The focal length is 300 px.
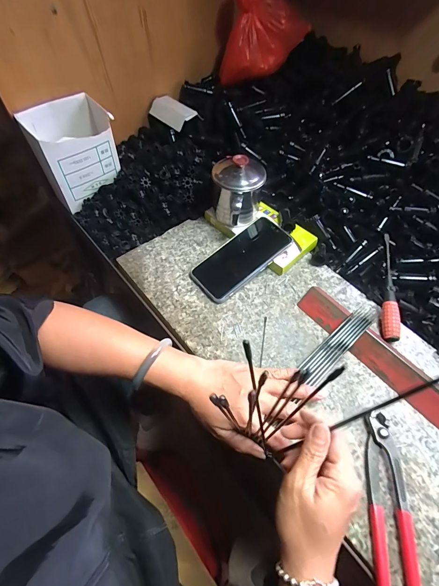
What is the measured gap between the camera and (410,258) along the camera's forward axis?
0.454 meters

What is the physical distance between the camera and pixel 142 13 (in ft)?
1.548

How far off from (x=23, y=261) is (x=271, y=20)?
3.257ft

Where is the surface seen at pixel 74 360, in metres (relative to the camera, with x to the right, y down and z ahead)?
(-0.158, 0.073, 0.328)

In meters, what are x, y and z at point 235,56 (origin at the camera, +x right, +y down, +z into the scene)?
(0.030, -0.438, 0.561)

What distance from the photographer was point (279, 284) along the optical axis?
47.0cm

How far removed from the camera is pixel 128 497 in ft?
1.161

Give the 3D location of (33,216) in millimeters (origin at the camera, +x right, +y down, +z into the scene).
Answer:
(-583, -239, 947)

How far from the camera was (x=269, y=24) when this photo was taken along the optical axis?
0.540m

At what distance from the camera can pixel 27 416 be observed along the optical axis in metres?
0.280

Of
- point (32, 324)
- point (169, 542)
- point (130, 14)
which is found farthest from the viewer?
point (130, 14)

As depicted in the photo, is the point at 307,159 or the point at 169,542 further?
the point at 307,159

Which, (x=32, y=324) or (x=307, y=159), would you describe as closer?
(x=32, y=324)

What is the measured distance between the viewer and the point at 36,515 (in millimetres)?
219

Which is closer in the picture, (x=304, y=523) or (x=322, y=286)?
(x=304, y=523)

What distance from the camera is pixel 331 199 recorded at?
0.529 meters

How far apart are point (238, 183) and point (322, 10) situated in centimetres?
54.4

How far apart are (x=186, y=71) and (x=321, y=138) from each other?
0.303m

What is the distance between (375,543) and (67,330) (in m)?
0.377

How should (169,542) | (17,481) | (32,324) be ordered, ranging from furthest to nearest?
1. (169,542)
2. (32,324)
3. (17,481)

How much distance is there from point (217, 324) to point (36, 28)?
45.0 centimetres

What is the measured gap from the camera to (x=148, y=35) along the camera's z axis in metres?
0.505

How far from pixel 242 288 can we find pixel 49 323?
0.847ft
